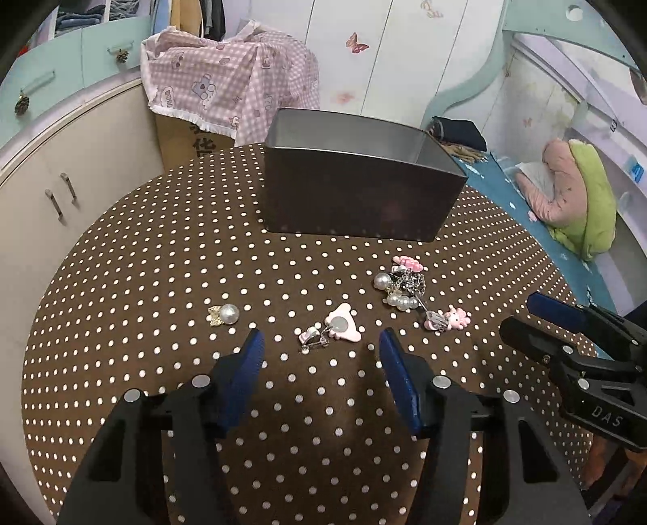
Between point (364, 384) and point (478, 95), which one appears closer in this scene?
point (364, 384)

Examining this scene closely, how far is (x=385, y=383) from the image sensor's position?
0.408 feet

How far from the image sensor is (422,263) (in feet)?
0.608

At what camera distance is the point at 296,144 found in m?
0.215

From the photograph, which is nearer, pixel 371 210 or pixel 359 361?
pixel 359 361

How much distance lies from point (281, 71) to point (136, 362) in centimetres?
93.1

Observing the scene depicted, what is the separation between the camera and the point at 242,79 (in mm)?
547

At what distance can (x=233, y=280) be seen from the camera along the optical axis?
0.151 metres

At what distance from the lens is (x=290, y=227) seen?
0.181 metres

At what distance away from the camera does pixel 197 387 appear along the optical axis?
67 millimetres

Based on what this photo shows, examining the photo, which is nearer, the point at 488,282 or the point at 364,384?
the point at 364,384

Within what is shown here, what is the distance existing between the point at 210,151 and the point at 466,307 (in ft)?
3.113

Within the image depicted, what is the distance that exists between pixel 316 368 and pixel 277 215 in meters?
0.105

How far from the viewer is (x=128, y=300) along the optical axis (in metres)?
0.127

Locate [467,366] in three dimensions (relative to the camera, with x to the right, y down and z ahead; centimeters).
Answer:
(9.3, 6.2, 13.5)

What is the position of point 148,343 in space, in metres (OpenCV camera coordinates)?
(-0.102, 0.043, 0.114)

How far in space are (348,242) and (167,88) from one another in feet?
2.929

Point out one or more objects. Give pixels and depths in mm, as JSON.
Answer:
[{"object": "polka-dot tablecloth", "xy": [121, 283], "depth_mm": 133}, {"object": "pink heart-shaped clip", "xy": [344, 327], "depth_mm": 136}]
